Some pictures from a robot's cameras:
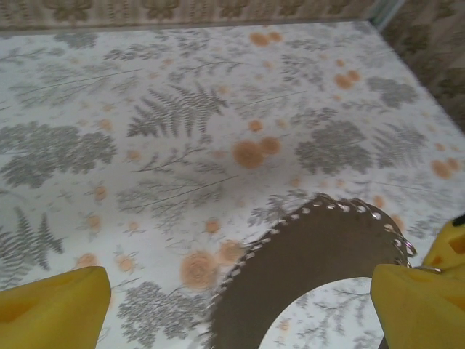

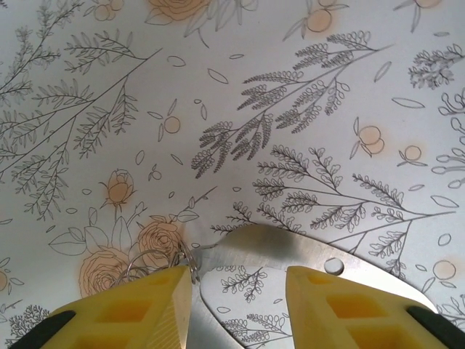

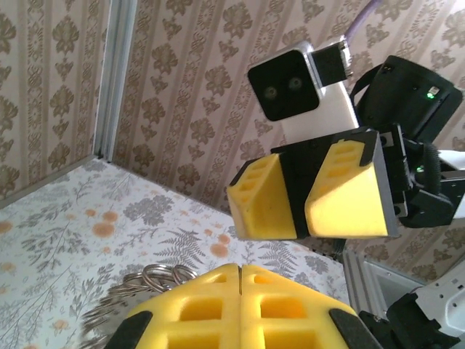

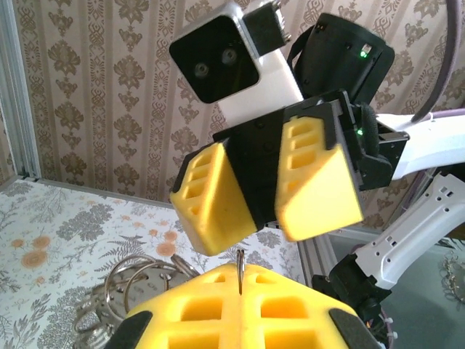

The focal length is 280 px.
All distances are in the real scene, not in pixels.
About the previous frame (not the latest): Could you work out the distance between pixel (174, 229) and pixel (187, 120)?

About 29 centimeters.

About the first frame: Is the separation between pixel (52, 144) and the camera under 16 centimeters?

No.

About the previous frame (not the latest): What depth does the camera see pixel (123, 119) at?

About 77 centimeters.

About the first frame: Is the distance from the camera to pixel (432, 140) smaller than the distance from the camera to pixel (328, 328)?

No.

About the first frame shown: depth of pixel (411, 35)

About 69 centimeters.

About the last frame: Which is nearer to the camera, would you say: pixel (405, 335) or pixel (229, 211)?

Pixel (229, 211).

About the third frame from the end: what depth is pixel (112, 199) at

About 16 centimeters.

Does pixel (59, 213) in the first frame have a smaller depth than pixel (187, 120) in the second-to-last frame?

Yes.

